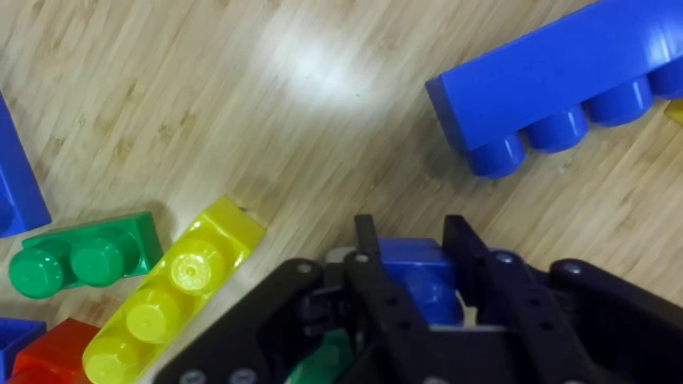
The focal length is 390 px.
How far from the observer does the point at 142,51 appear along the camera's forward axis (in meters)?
0.201

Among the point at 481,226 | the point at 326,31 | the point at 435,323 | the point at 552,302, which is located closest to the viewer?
the point at 552,302

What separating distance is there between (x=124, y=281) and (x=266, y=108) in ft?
0.427

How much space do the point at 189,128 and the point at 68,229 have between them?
8.4 centimetres

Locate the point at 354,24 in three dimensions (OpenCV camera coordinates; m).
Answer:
(0.007, -0.087, 0.200)

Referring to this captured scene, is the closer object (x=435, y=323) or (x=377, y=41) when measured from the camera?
(x=435, y=323)

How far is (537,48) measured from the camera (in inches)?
6.76

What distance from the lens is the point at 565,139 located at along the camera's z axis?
0.183 m

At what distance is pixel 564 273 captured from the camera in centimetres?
11.7

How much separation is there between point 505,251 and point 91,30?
219mm

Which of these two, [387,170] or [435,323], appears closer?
[435,323]

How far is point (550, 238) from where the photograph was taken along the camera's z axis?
8.74 inches

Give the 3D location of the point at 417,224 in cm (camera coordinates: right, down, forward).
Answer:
(4.3, 1.7, 22.1)

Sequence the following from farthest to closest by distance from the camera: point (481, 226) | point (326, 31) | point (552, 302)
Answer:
point (481, 226)
point (326, 31)
point (552, 302)

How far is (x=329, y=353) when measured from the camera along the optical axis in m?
0.141

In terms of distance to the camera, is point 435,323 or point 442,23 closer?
point 435,323

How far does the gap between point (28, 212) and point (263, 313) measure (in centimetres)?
18.2

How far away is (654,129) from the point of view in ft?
0.688

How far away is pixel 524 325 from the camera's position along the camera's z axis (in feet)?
0.289

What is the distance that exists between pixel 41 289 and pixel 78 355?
4.5 cm

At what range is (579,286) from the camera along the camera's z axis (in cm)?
11.2

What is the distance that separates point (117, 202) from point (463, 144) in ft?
0.610

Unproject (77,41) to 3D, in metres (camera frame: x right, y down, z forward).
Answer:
(-0.135, -0.078, 0.200)
